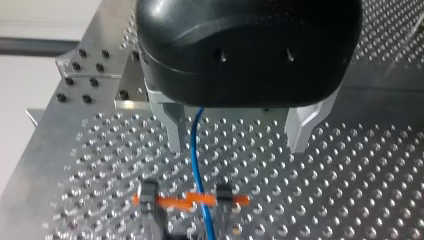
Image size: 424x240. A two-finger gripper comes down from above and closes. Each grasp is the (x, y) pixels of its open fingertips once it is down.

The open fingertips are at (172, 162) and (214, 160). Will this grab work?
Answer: Yes

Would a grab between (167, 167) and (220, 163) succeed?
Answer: Yes

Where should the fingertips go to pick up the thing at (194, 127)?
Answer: [[179, 160], [208, 160]]

